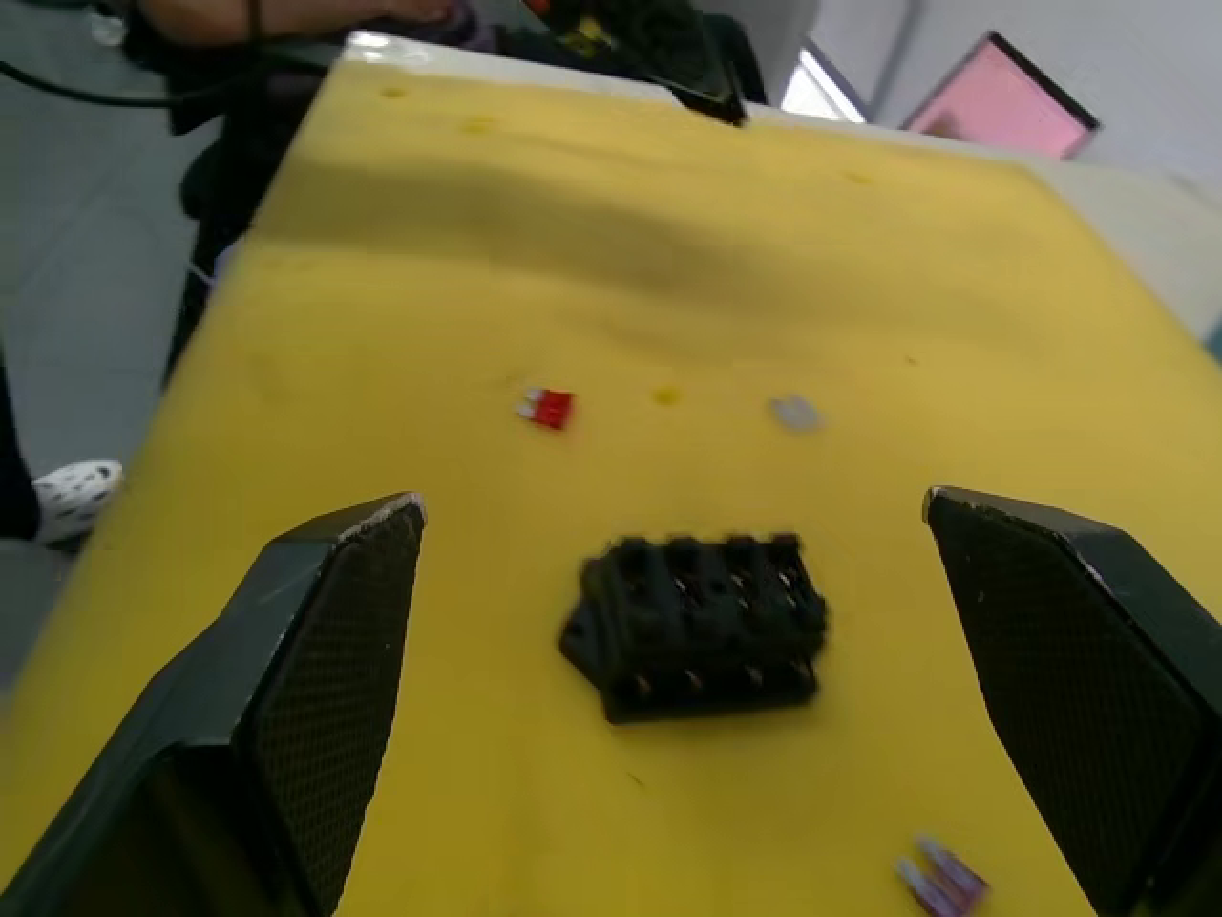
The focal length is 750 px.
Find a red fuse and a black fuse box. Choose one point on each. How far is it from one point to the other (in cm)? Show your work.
Red fuse: at (545, 405), depth: about 27.9 cm
Black fuse box: at (684, 625), depth: about 19.6 cm
Gap across the image: about 7.7 cm
Depth gap = 27.9 - 19.6 = 8.3 cm
Distance = sqrt(gap across the image^2 + depth gap^2) = sqrt(7.7^2 + 8.3^2) = 11.3 cm
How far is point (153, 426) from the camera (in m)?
0.239
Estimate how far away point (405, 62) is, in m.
0.492
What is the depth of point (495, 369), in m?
0.290
